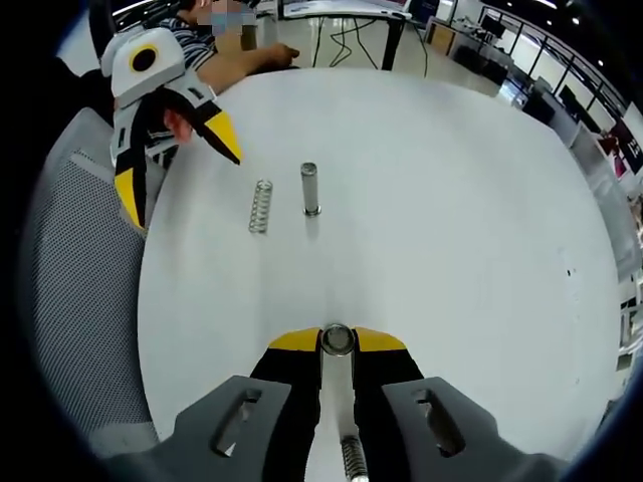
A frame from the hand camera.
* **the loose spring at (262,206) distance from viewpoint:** 19 cm.
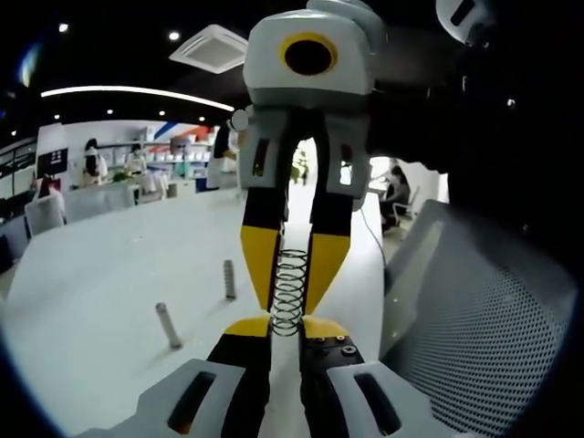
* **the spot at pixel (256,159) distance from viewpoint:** 11 cm.
